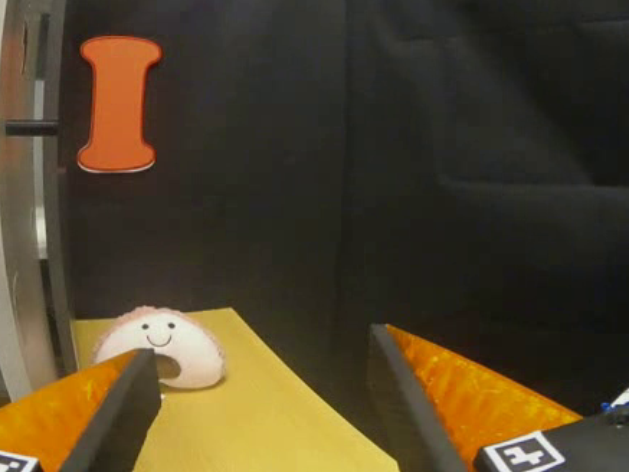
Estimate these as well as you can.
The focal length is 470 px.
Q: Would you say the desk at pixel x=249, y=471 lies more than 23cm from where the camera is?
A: yes
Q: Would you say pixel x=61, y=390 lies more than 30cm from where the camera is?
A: no
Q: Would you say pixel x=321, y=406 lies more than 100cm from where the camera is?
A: no
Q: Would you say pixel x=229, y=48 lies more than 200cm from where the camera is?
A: no
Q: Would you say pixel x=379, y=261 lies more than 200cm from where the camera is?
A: no
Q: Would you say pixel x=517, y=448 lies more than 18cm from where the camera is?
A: no
